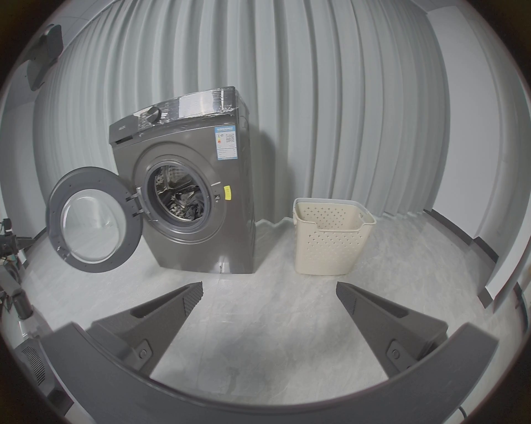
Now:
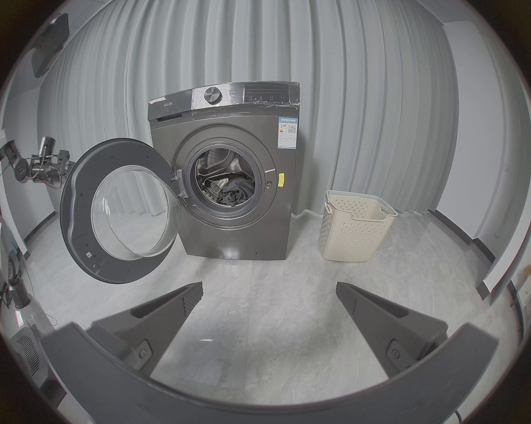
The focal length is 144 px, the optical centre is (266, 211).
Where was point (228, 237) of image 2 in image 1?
[192, 251]
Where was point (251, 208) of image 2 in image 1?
[205, 222]
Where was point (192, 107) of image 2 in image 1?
[139, 128]
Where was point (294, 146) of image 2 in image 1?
[235, 156]
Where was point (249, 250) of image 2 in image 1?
[214, 264]
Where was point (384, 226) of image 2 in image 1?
[361, 235]
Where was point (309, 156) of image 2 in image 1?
[281, 162]
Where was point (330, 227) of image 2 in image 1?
[297, 239]
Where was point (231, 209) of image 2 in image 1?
[189, 224]
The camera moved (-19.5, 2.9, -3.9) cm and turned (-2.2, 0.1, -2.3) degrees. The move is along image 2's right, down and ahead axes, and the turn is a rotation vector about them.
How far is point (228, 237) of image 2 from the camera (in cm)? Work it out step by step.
In image 1: (192, 251)
Lens distortion: too large to triangulate
Depth by eye ≈ 70.5 cm
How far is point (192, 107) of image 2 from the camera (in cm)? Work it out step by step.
In image 1: (139, 128)
Lens distortion: too large to triangulate
Depth by eye ≈ 40.3 cm
